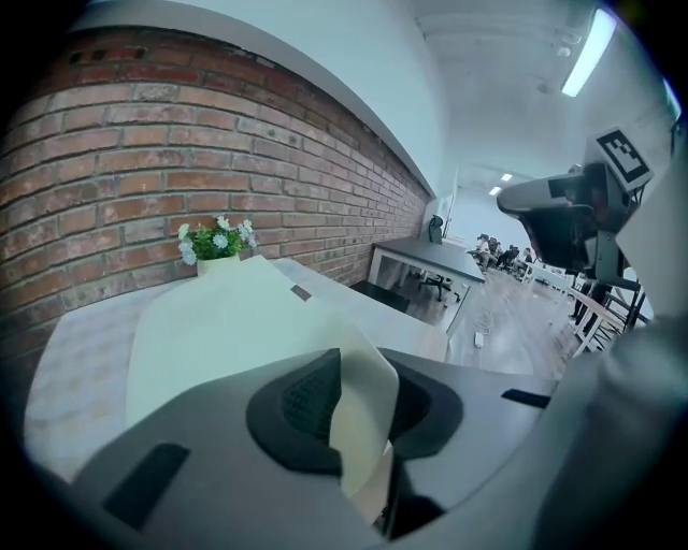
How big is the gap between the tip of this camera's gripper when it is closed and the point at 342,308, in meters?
0.275

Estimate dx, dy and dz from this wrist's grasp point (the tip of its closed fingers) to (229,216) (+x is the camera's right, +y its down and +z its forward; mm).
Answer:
(-352, -224, 300)

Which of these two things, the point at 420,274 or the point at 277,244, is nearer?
the point at 277,244

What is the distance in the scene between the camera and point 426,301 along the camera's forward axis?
2069 millimetres

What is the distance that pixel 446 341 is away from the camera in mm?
319

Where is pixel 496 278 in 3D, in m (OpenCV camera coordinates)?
(4.134, 0.140, 3.548)

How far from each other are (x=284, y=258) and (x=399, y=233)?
1.342 m

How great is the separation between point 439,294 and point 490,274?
3.324 m

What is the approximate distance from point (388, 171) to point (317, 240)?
797 mm

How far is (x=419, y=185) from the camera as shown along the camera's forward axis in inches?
68.50

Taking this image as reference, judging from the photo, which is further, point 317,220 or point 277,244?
point 317,220

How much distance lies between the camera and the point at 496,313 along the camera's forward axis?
1904 millimetres

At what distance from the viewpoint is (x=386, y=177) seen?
1061 millimetres

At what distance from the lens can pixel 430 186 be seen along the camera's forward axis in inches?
64.51

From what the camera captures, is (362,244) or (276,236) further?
(362,244)

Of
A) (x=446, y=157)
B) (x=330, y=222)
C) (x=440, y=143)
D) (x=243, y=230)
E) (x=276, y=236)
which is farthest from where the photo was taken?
(x=446, y=157)

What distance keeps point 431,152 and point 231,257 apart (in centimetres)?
191.7

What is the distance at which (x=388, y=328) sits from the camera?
1.113ft

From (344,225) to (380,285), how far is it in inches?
38.39

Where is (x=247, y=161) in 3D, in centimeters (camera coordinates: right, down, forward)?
(-29.1, -33.5, 38.6)

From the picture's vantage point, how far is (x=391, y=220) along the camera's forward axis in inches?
53.91

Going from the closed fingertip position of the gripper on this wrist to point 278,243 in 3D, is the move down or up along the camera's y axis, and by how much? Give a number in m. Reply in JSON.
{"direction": "up", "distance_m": 0.168}

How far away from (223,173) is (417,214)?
2187 mm

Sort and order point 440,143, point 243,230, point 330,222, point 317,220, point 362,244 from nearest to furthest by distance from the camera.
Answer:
point 243,230 < point 317,220 < point 330,222 < point 362,244 < point 440,143

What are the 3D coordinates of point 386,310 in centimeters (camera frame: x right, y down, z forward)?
(10.3, 9.4, 39.8)

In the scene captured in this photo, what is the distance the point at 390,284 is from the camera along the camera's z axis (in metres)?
2.003

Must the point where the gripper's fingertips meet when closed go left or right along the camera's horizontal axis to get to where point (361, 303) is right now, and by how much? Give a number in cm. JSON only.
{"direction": "right", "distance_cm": 3.4}
